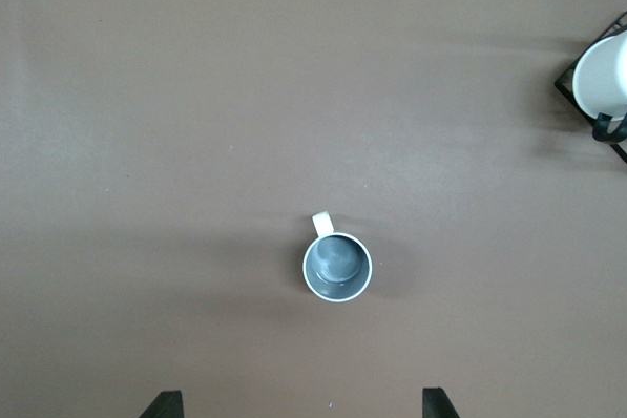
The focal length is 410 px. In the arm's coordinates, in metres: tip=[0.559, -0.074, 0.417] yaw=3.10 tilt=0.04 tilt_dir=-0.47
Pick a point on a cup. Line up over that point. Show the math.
Cup: pixel (336, 260)
Where the gripper would land: (330, 260)
Error right in the image ≈ 0.008 m
Error up in the image ≈ -0.001 m
Image right, in the arm's axes = (cos(yaw), sin(yaw)) = (cos(3.10), sin(3.10)) = (-0.999, 0.042)
Image up, in the arm's axes = (-sin(yaw), cos(yaw)) = (-0.042, -0.999)
Move = error right × image right + error up × image up = 0.008 × (-0.999, 0.042) + (-0.001) × (-0.042, -0.999) = (-0.008, 0.001) m
Goal = tip + move = (0.559, -0.074) + (-0.008, 0.001) = (0.551, -0.073) m
Length of the move = √((-0.008)² + 0.001²) = 0.008 m
Lined up before moving (within 0.02 m)? 0.008 < 0.02, so yes
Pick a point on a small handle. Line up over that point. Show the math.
Small handle: pixel (322, 220)
Where the gripper would land: (330, 260)
Error right in the image ≈ -0.010 m
Error up in the image ≈ 0.057 m
Image right, in the arm's axes = (cos(yaw), sin(yaw)) = (cos(3.10), sin(3.10)) = (-0.999, 0.042)
Image up, in the arm's axes = (-sin(yaw), cos(yaw)) = (-0.042, -0.999)
Move = error right × image right + error up × image up = -0.010 × (-0.999, 0.042) + 0.057 × (-0.042, -0.999) = (0.008, -0.057) m
Goal = tip + move = (0.559, -0.074) + (0.008, -0.057) = (0.567, -0.131) m
Length of the move = √(0.008² + (-0.057)²) = 0.058 m
Lined up before moving (within 0.02 m)? 0.058 ≥ 0.02, so no
